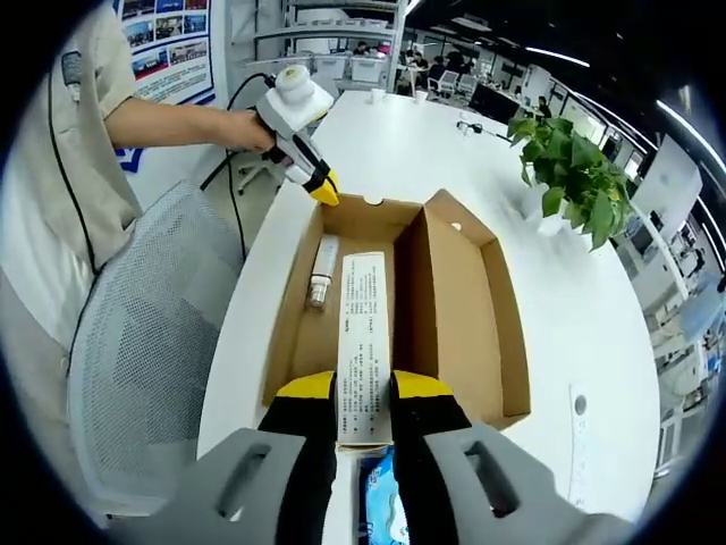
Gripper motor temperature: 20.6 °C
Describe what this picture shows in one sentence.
A gripper with yellow tips holds a long white carton over an open brown box on a white table, while a person at the left holds another yellow-tipped gripper near the box and a leafy green plant stands on the right.

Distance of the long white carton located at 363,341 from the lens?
about 123 mm

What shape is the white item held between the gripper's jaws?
a long rectangular box

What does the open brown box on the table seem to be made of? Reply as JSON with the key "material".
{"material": "cardboard"}

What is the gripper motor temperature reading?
20.6 °C

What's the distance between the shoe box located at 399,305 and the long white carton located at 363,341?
about 218 mm

